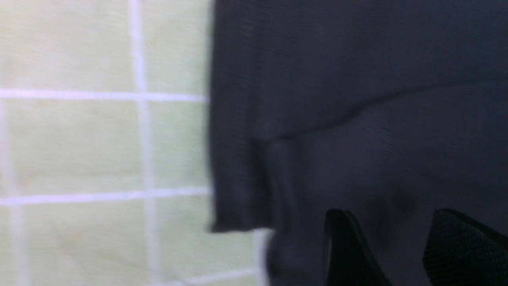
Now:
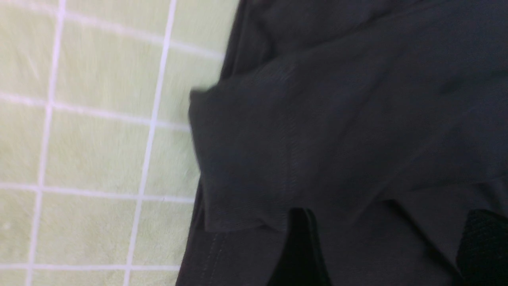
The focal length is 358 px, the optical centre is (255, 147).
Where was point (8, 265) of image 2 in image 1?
out of view
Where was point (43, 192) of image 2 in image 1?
out of view
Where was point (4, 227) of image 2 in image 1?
out of view
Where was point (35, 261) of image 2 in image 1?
out of view
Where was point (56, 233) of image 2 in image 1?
out of view
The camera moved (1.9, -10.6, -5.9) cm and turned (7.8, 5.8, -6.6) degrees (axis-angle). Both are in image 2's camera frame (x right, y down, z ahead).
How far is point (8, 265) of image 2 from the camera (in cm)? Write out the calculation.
Match in image 1: out of view, so can't triangulate
Depth ≈ 17.4 cm
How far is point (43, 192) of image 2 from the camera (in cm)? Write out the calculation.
Match in image 1: out of view, so can't triangulate
Depth ≈ 17.2 cm
